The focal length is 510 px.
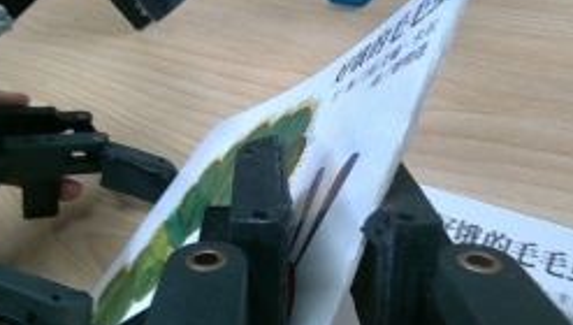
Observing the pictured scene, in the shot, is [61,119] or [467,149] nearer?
[467,149]

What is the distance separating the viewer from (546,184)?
0.591 ft

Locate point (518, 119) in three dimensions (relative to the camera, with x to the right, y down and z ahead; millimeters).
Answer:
(91, -17, 200)

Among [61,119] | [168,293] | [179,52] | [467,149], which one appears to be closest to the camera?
[168,293]

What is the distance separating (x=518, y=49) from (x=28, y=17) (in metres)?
0.492

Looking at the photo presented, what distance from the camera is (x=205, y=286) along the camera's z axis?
66 millimetres

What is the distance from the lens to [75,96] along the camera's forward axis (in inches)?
14.68

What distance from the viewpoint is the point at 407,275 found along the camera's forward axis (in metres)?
0.078

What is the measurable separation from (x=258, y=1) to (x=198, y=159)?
136mm

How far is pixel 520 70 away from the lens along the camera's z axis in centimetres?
21.3

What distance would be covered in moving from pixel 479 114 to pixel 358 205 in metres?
0.140

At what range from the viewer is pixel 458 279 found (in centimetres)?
6.9

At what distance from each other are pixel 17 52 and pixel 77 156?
29.8 centimetres

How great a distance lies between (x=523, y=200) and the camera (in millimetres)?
180

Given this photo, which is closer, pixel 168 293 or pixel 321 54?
pixel 168 293

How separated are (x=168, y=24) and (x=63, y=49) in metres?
0.121

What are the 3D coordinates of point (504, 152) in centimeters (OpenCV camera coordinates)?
(8.3, -0.4, 19.4)

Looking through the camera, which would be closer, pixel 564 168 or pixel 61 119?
pixel 564 168

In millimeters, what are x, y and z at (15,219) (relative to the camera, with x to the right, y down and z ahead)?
(-171, 36, 311)

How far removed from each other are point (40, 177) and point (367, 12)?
19.1 centimetres

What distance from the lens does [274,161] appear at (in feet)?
0.334

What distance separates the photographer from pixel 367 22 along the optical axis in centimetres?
27.4

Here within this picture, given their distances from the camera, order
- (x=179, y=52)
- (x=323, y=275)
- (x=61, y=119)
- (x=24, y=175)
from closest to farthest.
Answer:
(x=323, y=275) → (x=24, y=175) → (x=61, y=119) → (x=179, y=52)
